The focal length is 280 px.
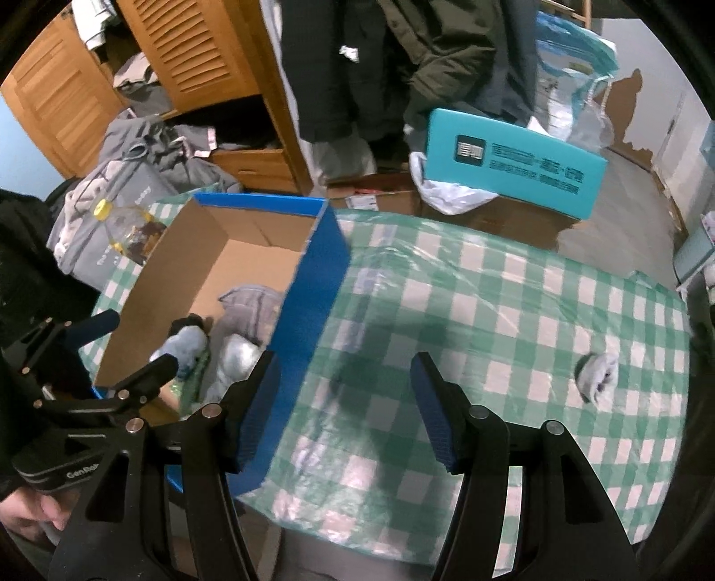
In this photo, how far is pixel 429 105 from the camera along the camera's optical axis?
0.356m

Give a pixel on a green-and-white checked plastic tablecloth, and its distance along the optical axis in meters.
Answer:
(513,322), 0.285 meters

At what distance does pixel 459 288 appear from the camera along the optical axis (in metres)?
0.311

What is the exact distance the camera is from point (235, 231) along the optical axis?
387mm

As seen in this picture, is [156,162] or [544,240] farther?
[156,162]

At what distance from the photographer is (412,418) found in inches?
10.23

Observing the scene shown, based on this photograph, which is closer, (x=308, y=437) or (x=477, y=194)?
(x=308, y=437)

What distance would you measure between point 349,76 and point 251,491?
681 mm

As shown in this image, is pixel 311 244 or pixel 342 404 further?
pixel 342 404

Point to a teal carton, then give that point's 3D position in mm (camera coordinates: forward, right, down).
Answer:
(513, 165), at (370, 284, -210)

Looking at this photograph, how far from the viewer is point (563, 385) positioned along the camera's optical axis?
0.789 feet

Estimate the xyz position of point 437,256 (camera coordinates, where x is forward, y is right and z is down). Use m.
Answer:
(0.327, 0.113, -0.040)

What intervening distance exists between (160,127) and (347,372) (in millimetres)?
963

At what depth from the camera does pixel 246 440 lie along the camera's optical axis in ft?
0.231

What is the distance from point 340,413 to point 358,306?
12.0cm

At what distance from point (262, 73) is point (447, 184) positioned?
21.32 inches

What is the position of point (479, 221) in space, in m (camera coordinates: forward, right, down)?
(0.513, 0.277, -0.141)

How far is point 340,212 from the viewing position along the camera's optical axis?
15.04 inches

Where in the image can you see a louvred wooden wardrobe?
(192,48)

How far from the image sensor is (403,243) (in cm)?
33.6
